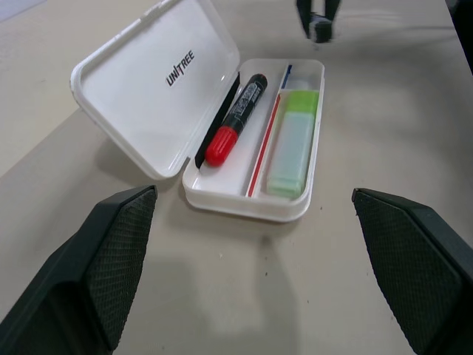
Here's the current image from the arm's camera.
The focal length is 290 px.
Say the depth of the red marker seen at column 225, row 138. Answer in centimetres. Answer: 22.8
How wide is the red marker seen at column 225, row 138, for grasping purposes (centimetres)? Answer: 1.6
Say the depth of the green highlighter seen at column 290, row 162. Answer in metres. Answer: 0.208
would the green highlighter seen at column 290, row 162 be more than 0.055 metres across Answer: no
